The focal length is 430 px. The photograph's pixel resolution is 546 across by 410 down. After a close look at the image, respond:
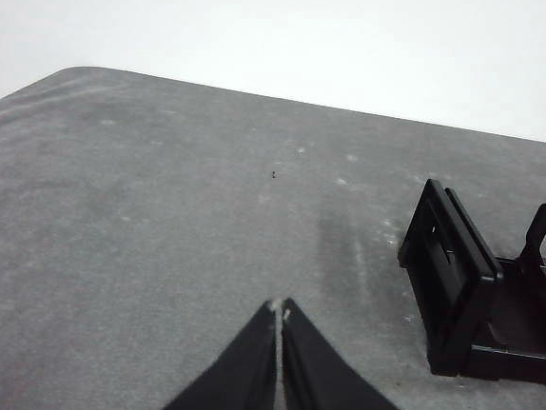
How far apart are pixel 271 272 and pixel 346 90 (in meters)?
0.45

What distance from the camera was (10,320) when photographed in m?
0.26

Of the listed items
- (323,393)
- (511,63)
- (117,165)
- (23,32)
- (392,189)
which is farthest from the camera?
(23,32)

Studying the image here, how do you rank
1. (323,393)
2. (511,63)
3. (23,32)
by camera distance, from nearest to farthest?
(323,393), (511,63), (23,32)

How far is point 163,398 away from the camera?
0.759 feet

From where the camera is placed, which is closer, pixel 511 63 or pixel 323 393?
pixel 323 393

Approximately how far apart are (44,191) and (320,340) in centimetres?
36.1

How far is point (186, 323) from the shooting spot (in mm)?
278

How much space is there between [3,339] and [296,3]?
22.52 inches

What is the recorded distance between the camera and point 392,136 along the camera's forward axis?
639 mm

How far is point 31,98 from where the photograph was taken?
569 millimetres

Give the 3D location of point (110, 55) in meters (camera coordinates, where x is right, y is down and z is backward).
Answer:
(-0.260, -0.240, -0.705)

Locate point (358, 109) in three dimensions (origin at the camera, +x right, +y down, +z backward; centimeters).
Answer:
(14.0, -15.6, -70.9)

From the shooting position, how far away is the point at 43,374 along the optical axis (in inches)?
9.22

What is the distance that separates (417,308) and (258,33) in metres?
0.50

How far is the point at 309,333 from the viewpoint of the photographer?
99 millimetres

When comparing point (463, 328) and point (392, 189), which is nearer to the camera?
point (463, 328)

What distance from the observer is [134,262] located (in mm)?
321

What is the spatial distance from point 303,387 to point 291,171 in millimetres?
417

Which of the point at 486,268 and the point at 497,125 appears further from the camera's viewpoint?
the point at 497,125

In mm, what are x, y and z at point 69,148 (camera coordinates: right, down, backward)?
(-214, -59, -461)

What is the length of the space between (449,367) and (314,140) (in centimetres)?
37.2

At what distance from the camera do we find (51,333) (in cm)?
25.7
